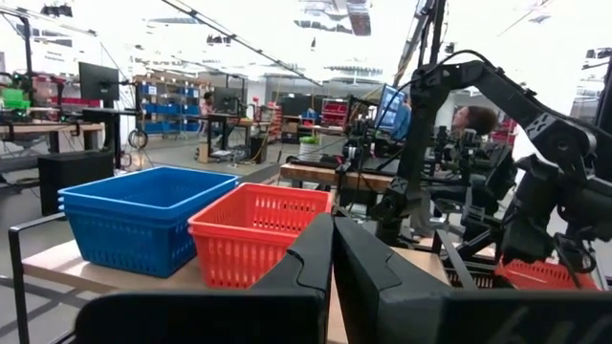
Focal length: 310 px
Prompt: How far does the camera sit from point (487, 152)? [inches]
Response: 60in

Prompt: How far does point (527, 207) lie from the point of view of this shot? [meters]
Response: 0.52m

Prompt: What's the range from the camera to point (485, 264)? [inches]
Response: 26in

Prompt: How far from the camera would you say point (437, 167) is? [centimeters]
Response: 163cm

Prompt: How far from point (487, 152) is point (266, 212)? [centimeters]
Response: 150cm

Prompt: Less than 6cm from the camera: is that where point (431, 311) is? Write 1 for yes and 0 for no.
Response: 1

